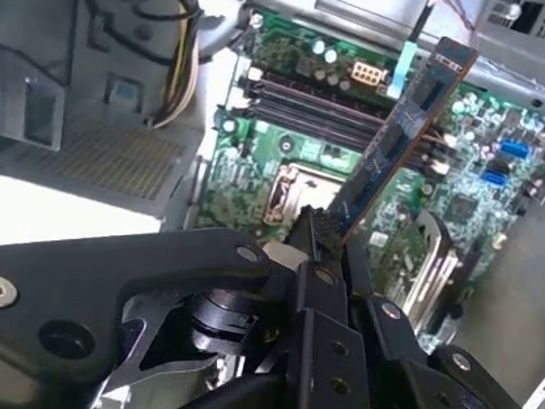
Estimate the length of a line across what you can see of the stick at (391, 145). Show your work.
Real size ≈ 5.9 cm
Opposite edges: (337, 223), (461, 45)
Size in the image = sqrt((461 - 337)^2 + (223 - 45)^2) = 217 px
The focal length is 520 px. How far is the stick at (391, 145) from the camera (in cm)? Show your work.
Distance from the camera = focal length * real size / size in the image = 520 * 5.9 / 217 = 14.1 cm
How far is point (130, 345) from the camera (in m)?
0.09
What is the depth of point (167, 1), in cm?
33.8
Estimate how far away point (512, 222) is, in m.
0.42
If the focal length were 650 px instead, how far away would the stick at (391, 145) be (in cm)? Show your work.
Distance from the camera = focal length * real size / size in the image = 650 * 5.9 / 217 = 17.7 cm
